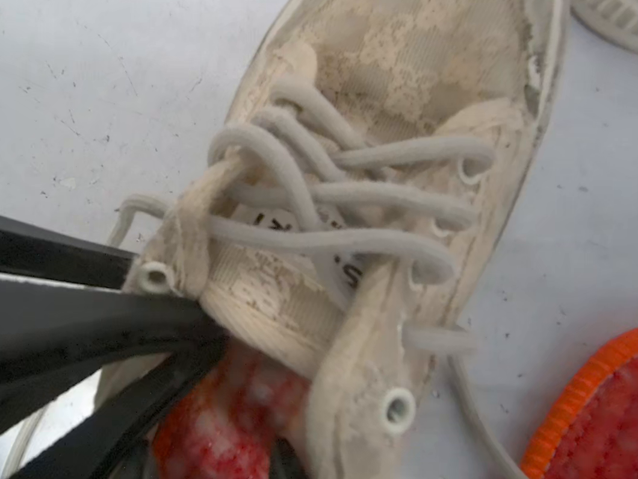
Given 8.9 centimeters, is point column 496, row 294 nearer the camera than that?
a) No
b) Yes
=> a)
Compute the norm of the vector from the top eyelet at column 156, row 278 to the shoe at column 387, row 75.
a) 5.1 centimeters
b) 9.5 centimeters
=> b)
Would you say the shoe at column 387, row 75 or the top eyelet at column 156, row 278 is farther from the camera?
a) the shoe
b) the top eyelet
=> a)
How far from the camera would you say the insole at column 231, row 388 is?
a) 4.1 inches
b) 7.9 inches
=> a)
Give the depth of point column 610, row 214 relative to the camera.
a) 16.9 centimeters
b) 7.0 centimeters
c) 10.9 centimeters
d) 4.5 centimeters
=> a)
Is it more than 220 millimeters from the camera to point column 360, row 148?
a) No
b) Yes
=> a)
